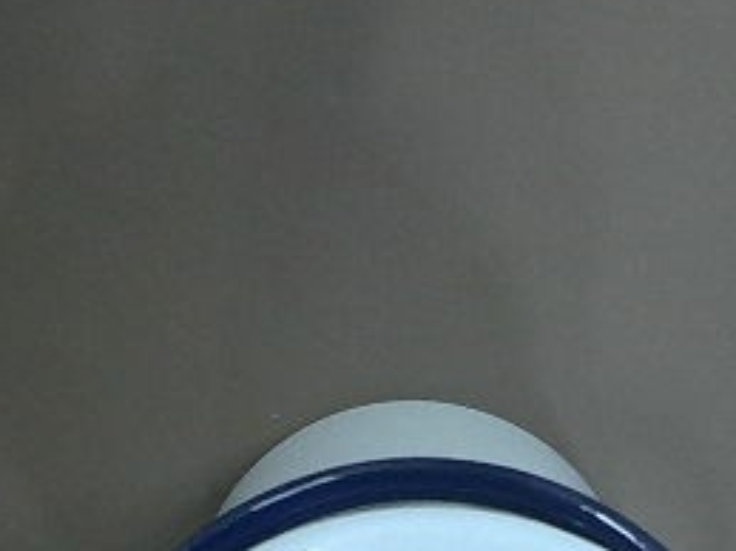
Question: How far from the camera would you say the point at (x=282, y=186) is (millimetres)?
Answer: 295 millimetres

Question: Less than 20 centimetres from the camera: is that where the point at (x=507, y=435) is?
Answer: No

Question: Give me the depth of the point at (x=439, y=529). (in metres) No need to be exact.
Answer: 0.18 metres

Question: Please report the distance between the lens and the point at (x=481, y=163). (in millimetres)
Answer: 294 millimetres

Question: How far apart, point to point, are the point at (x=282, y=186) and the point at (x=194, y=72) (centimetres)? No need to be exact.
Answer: 3 centimetres

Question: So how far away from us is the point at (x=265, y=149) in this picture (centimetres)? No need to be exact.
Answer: 29 centimetres

